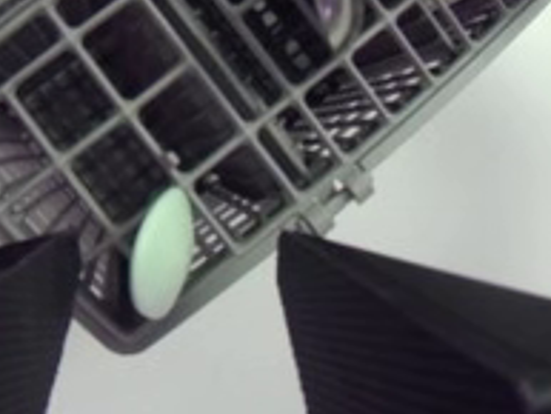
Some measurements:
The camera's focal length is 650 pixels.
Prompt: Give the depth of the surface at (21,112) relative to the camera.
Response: 12.0 cm

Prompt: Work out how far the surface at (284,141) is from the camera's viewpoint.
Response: 13.9 cm

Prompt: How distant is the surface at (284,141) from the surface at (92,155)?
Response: 4.1 cm

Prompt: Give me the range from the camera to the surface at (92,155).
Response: 12.9 cm

